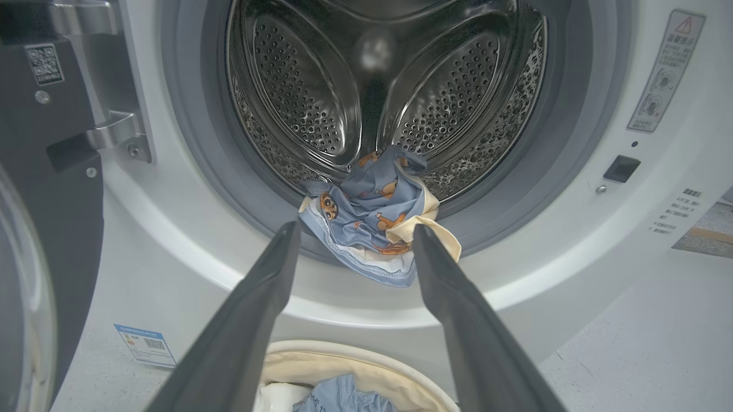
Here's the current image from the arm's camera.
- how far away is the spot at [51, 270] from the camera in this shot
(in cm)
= 16.8
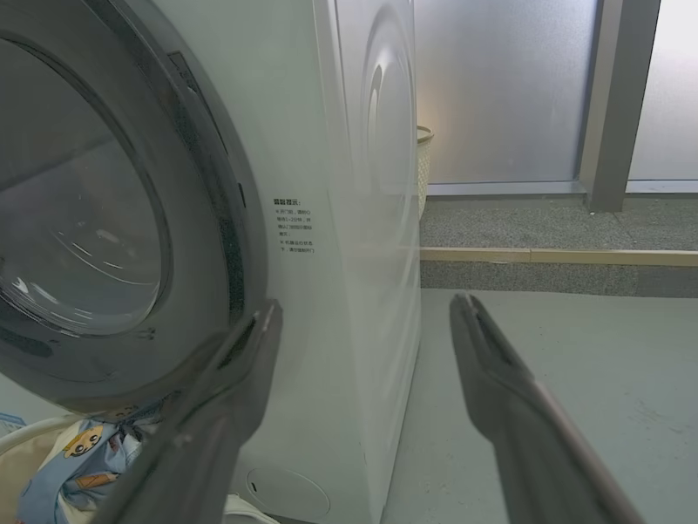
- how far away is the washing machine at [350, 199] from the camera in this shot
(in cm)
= 37.7
